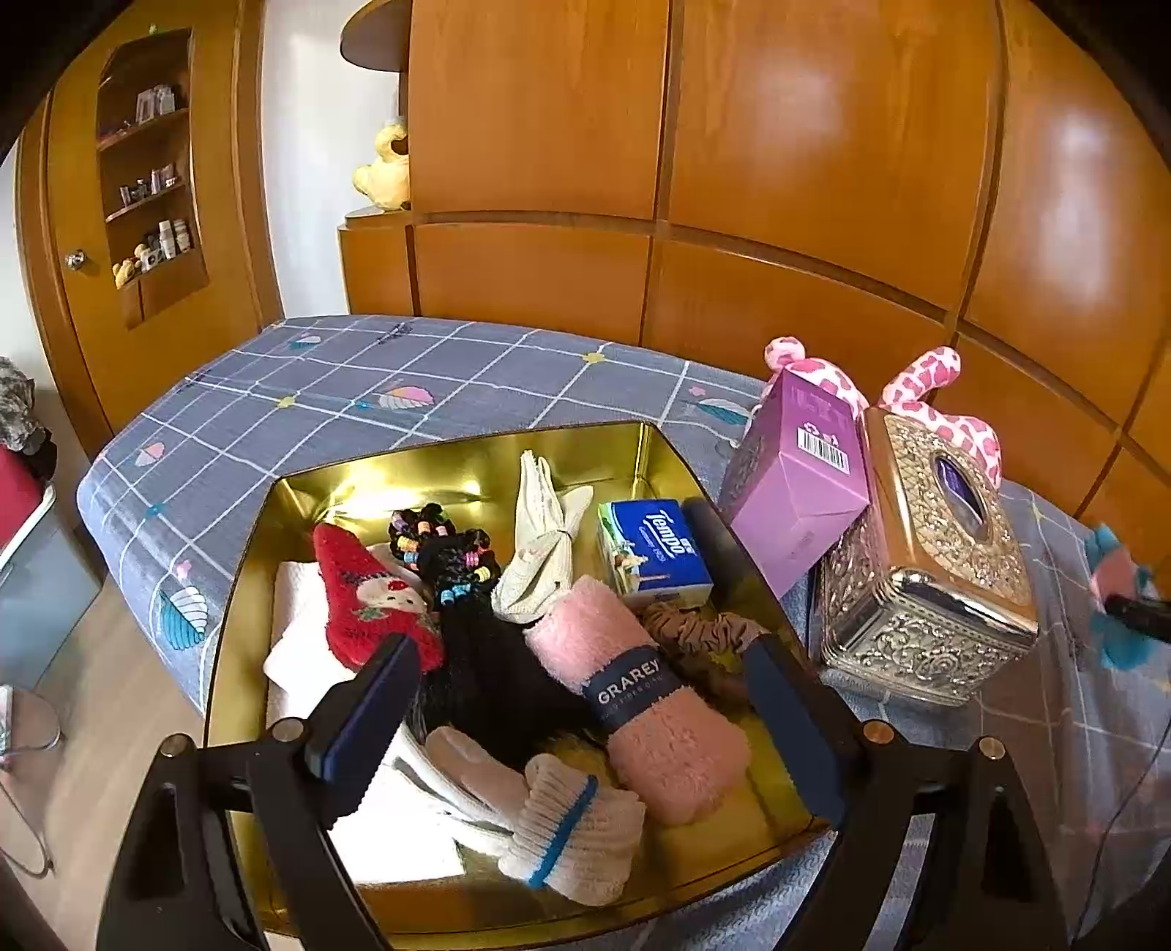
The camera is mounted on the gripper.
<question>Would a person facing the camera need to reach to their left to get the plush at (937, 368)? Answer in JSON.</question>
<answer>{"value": "yes"}</answer>
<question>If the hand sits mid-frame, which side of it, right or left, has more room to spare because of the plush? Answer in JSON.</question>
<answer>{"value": "left"}</answer>
